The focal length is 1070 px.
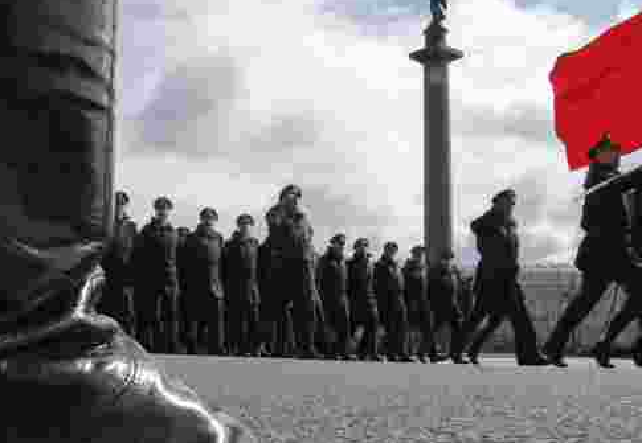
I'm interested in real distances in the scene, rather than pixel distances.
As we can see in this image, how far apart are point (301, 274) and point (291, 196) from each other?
1.05 m

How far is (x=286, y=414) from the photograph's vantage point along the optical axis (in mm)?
2656

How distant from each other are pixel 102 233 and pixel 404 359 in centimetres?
1306

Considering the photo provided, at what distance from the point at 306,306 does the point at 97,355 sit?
12.8 m

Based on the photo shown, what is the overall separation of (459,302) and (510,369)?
1301cm

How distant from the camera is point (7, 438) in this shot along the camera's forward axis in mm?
676

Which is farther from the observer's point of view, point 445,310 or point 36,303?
point 445,310

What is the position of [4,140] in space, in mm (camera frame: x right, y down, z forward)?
(-205, -52, 696)

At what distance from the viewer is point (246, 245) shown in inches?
567

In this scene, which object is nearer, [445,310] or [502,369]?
[502,369]

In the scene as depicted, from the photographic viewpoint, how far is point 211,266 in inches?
540

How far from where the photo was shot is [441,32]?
2783 centimetres

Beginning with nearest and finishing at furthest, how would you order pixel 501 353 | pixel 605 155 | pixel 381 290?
pixel 605 155, pixel 381 290, pixel 501 353

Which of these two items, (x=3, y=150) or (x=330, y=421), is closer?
(x=3, y=150)

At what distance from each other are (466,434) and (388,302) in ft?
45.9

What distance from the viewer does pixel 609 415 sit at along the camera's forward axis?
8.28ft

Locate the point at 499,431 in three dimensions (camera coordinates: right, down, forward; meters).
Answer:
(0.36, 0.42, 2.14)

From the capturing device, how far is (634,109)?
11.2 metres

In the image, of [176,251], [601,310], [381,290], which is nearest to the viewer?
[176,251]

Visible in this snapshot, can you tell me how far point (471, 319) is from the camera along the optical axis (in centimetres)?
997

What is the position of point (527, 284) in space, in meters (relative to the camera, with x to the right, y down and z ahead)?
(8.45, 2.61, 43.91)

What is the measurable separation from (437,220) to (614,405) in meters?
22.7

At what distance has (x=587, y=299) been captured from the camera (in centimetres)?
796
